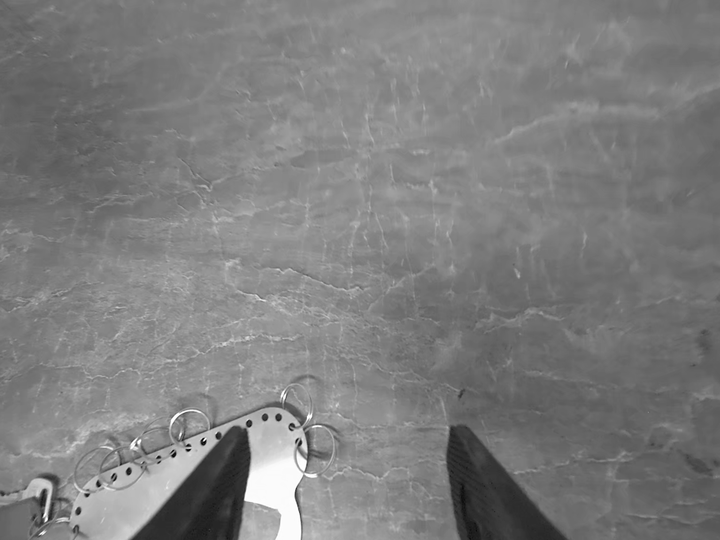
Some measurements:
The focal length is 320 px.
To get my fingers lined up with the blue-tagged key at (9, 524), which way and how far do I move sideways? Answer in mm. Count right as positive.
-204

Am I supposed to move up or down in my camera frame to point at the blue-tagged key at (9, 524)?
down

